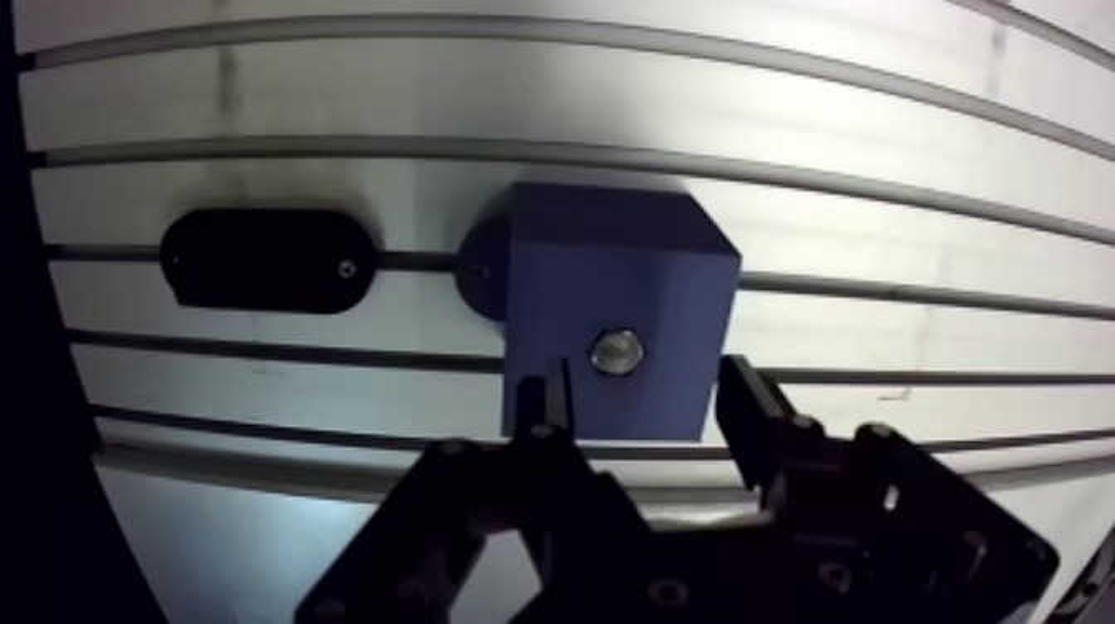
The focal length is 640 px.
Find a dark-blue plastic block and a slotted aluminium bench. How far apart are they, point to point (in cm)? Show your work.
Dark-blue plastic block: at (614, 282), depth ≈ 20.0 cm
Slotted aluminium bench: at (861, 199), depth ≈ 25.9 cm
Gap across the image ≈ 13.1 cm
Depth gap = 25.9 - 20.0 = 5.9 cm
Straight-line distance = √(gap across the image² + depth gap²) = √(13.1² + 5.9²) = 14.4 cm
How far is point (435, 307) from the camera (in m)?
0.281
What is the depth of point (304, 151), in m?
0.252
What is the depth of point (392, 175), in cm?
25.3
